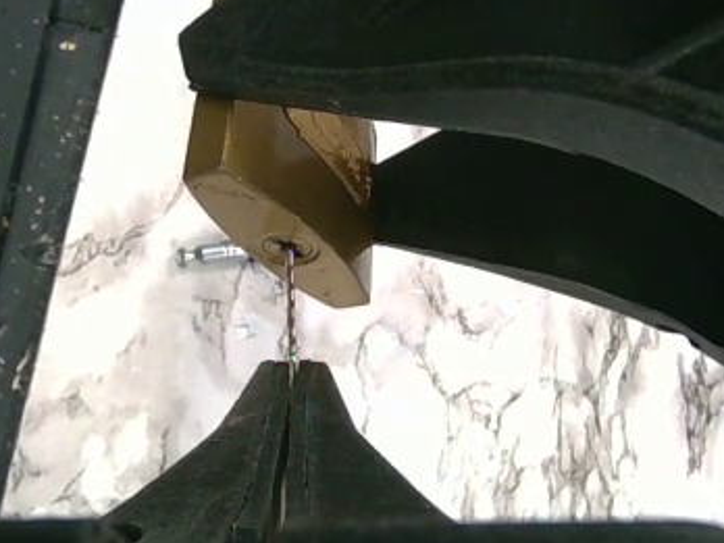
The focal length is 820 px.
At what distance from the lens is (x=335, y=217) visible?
0.159 m

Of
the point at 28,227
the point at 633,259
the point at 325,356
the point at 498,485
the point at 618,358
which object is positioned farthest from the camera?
the point at 618,358

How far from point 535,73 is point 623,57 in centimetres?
1.3

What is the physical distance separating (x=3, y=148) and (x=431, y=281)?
0.214 meters

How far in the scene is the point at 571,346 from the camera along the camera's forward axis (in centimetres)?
46.1

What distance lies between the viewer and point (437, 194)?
176 millimetres

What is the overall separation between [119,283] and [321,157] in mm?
223

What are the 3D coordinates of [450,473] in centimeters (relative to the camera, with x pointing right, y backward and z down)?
(4.5, -42.1, 10.3)

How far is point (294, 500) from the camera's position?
84mm

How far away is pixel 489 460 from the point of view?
0.432 metres

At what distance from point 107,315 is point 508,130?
27.9 centimetres

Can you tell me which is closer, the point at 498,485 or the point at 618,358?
the point at 498,485

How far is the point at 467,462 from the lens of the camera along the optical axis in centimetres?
42.6

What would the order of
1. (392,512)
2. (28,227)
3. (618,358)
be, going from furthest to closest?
1. (618,358)
2. (28,227)
3. (392,512)

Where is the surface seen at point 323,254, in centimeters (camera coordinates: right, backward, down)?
(-0.7, -15.7, -0.3)

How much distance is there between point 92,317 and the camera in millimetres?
349

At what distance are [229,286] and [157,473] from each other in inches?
3.52

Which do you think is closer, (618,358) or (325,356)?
(325,356)

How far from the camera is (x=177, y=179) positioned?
0.369 meters

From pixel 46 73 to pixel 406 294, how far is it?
7.85 inches

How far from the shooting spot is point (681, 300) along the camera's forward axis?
147 mm

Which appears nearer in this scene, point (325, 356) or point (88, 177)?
point (88, 177)

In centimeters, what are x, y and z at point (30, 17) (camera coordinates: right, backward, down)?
(-14.4, -34.8, -11.0)
